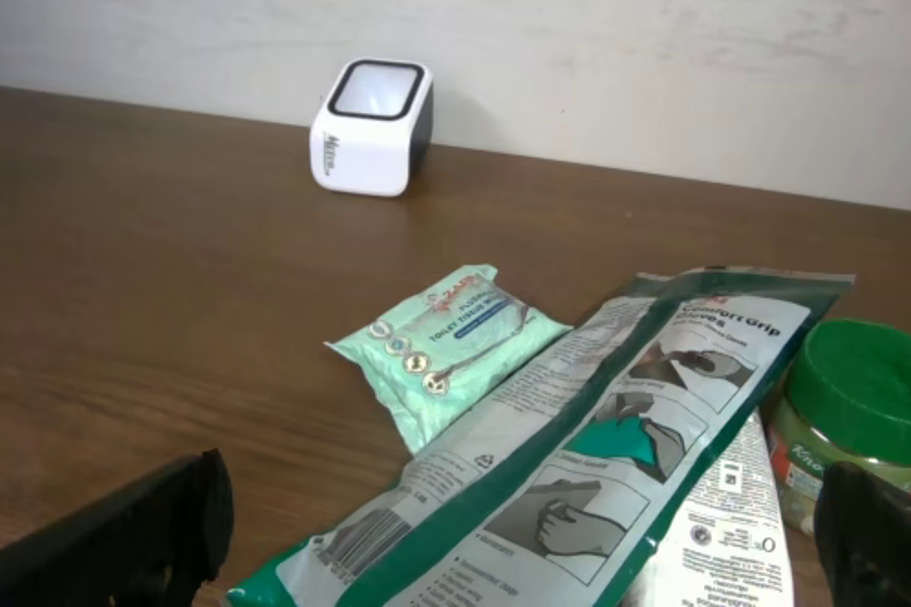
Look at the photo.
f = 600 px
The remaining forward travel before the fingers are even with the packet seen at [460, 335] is 22 cm.
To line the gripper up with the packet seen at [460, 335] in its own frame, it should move 3 cm left and 10 cm down.
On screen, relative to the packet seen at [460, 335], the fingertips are lower.
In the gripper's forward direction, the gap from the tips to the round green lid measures 13 cm.
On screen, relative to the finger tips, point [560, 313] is higher.
